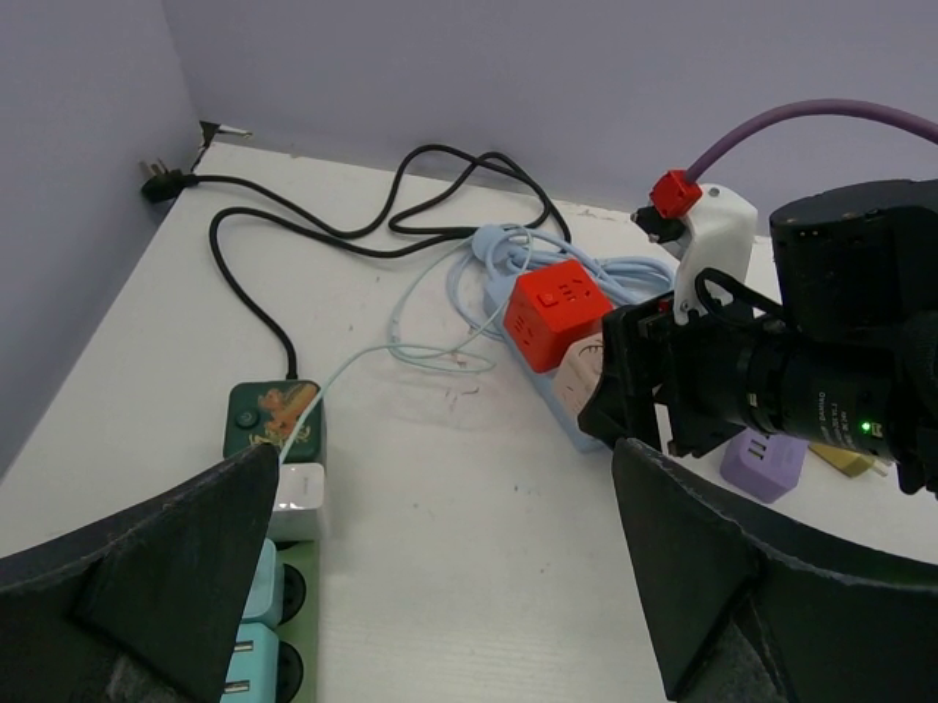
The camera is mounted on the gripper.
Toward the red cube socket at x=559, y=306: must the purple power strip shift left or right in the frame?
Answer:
Left.
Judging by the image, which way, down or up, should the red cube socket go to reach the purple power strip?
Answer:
Down.
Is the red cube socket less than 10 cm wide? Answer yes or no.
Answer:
Yes.
